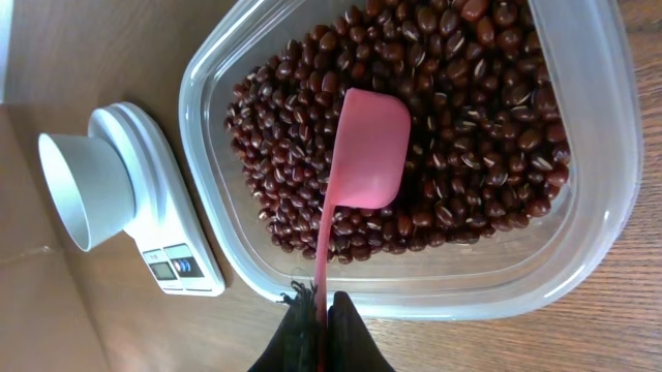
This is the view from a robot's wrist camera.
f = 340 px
**What's the depth of point (403, 175) in this frame?**
5 inches

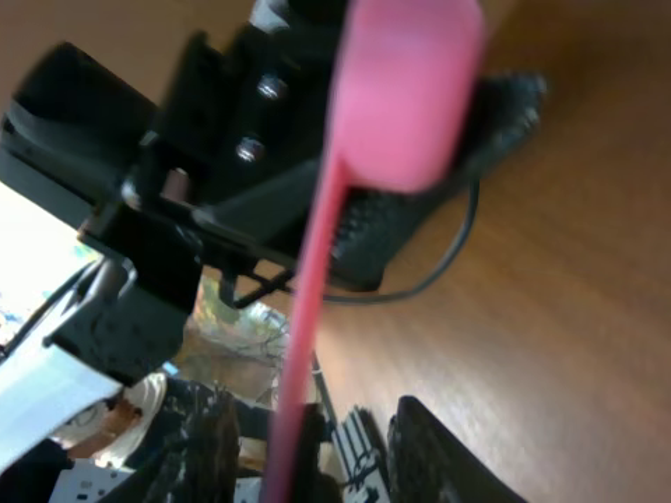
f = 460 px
**What's the depth of point (448, 334) in this frame?**
23 inches

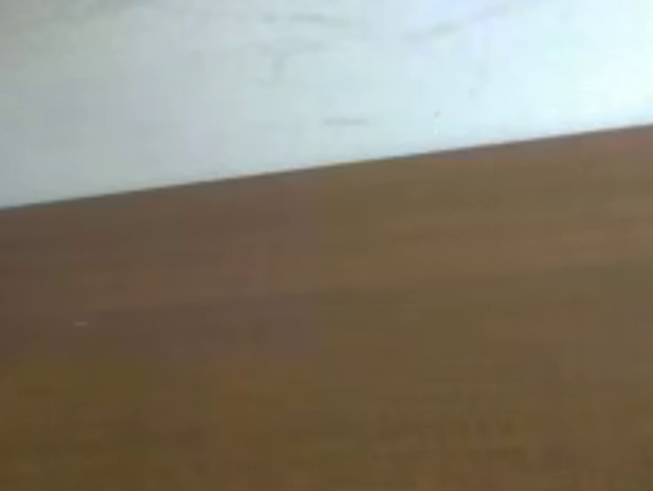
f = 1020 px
**What's the depth of point (588, 164) in this frame?**
23 inches

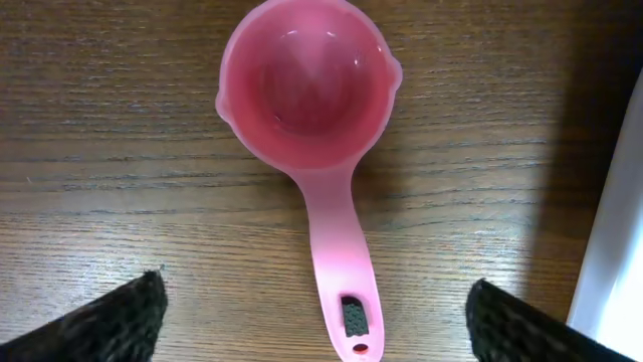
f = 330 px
**What's the depth of point (320, 145) in this frame?**
4 inches

